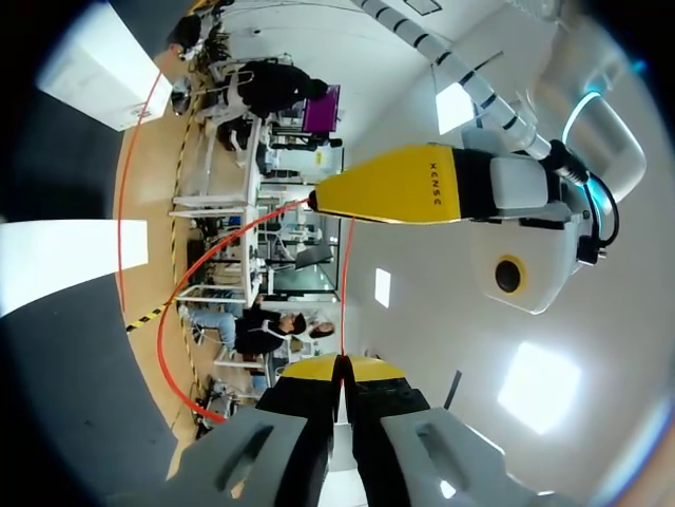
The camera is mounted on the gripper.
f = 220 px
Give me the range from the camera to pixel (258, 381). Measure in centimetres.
About 426.9 centimetres.
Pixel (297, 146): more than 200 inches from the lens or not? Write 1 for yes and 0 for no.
0
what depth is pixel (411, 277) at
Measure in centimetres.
About 286.0 centimetres.
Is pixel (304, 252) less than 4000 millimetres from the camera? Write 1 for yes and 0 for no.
1
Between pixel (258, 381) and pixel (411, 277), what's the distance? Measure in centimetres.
About 407.3 centimetres.
